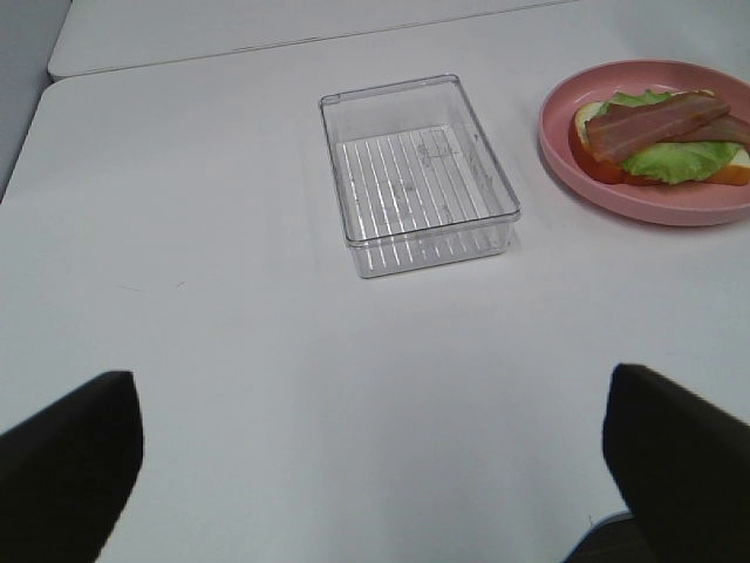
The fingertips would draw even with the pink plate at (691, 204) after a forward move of 35.3 centimetres.
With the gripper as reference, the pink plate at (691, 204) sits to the right.
